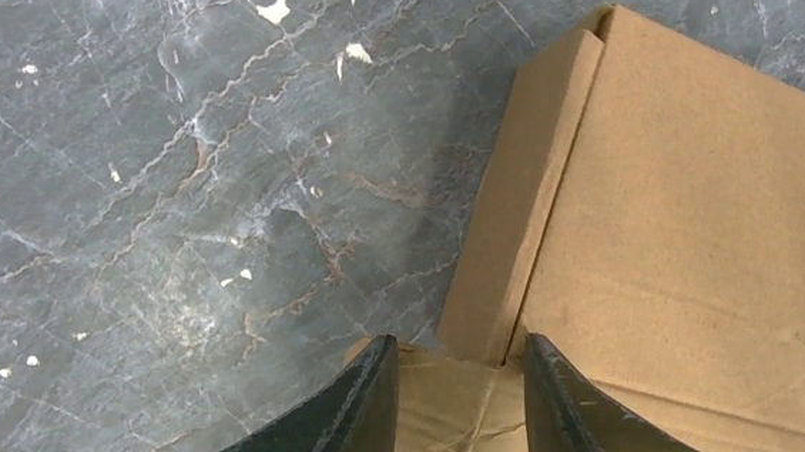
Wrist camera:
What's the lateral misalignment of the box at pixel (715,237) relative to the jaws?
[A] 6.7 centimeters to the right
[B] 6.7 centimeters to the left
A
what's the forward distance to the box from the fingertips along the gripper's axis
I need it in centimetres.
2.8 centimeters
